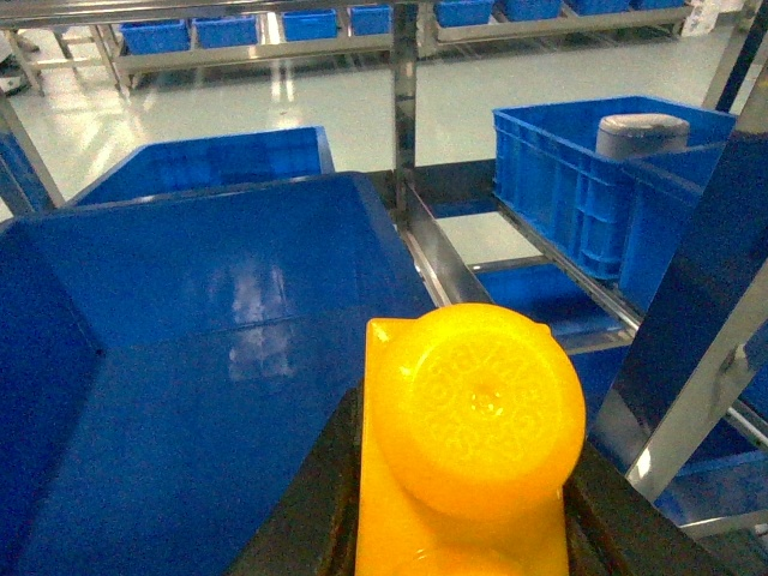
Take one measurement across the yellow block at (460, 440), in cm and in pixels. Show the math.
Real size ≈ 3.1 cm
Endpoints: (362, 436), (581, 447)
Size in the image = √((581 - 362)² + (447 - 436)²) = 219 px
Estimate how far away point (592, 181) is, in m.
0.62
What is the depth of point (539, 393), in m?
0.07
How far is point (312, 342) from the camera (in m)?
0.54
